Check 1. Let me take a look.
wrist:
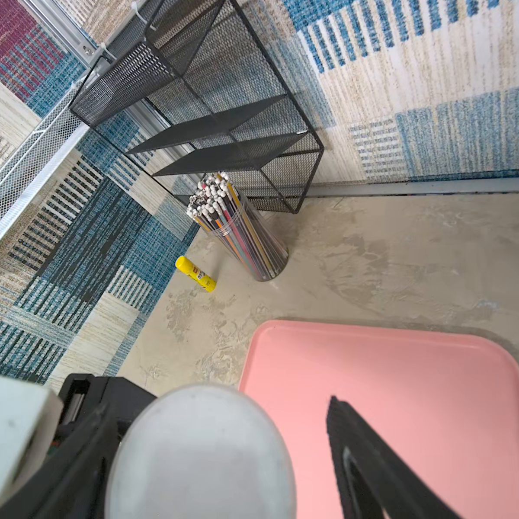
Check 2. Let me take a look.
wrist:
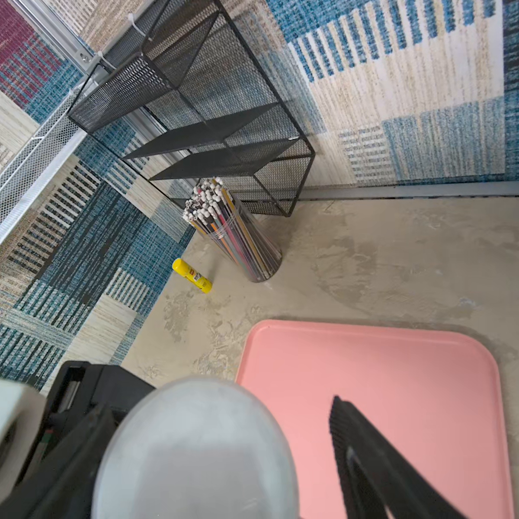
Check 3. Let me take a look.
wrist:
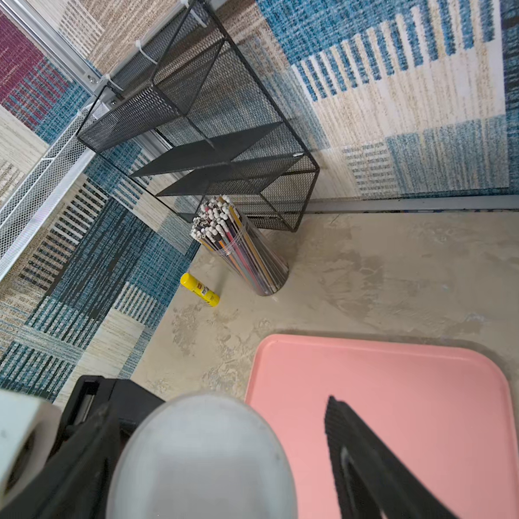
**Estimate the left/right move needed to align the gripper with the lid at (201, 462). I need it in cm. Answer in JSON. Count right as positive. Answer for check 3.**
{"right_cm": -0.8}

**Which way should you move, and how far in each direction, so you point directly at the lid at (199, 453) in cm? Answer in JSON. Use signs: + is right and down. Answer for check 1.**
{"right_cm": -0.8, "down_cm": 0.5}

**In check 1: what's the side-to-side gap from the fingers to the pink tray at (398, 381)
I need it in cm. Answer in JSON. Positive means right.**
{"right_cm": 19.4}

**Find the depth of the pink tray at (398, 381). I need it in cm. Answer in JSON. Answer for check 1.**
{"result_cm": 32.7}

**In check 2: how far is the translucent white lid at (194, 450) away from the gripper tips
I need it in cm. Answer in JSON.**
{"result_cm": 1.5}

